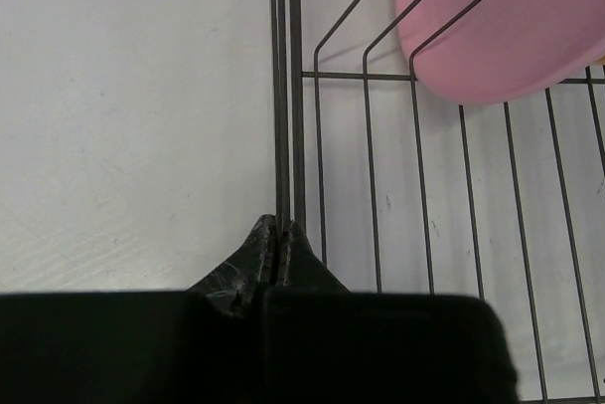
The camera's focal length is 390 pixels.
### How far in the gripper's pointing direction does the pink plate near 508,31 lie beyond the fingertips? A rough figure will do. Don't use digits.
Eighty-six millimetres

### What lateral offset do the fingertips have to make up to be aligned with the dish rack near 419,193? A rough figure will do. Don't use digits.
Eighty-four millimetres to the right

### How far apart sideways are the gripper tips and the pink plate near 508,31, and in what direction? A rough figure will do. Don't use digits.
One hundred one millimetres to the right

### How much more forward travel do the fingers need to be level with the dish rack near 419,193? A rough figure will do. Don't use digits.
Seventy-six millimetres

